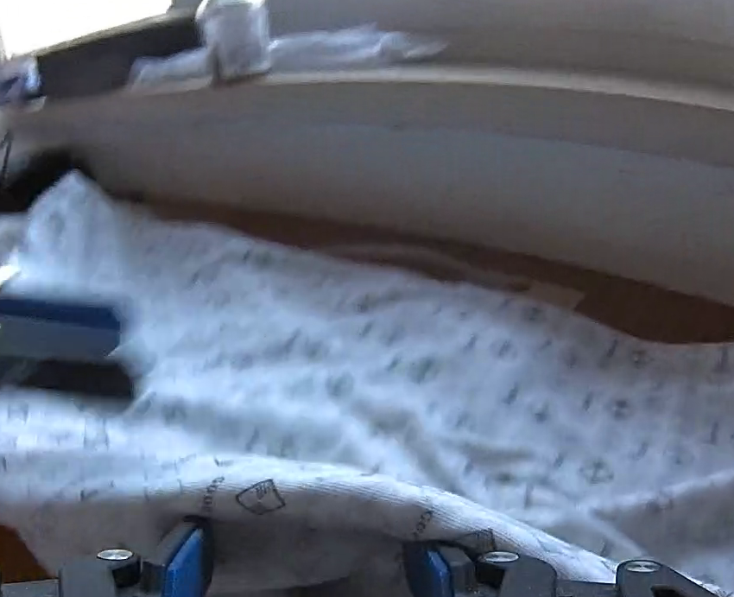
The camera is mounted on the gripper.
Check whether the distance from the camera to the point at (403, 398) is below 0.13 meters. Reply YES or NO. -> NO
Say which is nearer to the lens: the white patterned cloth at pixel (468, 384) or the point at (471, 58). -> The white patterned cloth at pixel (468, 384) is closer.
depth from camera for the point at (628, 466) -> It's about 20.8 centimeters away.
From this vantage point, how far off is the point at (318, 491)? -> That's 11.7 centimeters.
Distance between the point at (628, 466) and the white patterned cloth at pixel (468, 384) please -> They're about 7.2 centimeters apart.
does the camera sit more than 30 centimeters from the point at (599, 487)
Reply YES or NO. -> NO
